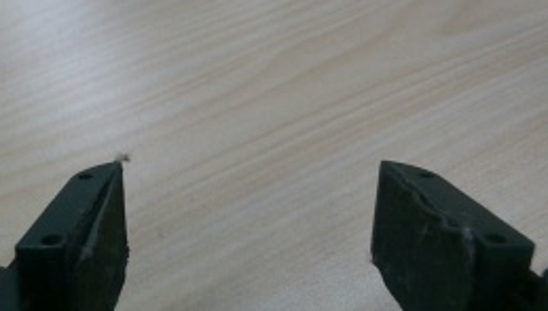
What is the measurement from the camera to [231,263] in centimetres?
13.1

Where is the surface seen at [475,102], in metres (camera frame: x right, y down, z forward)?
(0.073, -0.019, 0.179)

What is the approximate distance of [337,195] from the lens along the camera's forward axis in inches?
5.87

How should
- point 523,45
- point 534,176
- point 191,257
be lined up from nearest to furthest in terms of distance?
point 191,257 < point 534,176 < point 523,45

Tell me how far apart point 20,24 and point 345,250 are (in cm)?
20.7

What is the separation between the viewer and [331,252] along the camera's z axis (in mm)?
134

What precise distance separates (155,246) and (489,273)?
0.09 meters

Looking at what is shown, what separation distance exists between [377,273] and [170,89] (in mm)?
111

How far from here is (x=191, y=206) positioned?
0.15 m

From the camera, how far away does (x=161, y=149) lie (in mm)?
165

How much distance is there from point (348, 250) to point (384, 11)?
0.14 metres

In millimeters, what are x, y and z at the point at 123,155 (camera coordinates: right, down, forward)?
(-55, 0, 163)

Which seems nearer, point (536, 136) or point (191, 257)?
point (191, 257)

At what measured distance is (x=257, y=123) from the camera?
0.17 metres

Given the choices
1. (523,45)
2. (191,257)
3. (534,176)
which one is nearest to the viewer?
(191,257)

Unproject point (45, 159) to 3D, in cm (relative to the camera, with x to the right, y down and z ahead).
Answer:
(-8.5, 0.2, 16.2)

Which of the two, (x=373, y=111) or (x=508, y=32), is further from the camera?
(x=508, y=32)

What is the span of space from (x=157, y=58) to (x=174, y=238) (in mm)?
100

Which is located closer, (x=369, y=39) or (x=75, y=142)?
(x=75, y=142)

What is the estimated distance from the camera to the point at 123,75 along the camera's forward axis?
0.647 ft

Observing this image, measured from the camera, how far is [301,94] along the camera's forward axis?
18.5 cm

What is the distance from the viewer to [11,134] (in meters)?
0.17
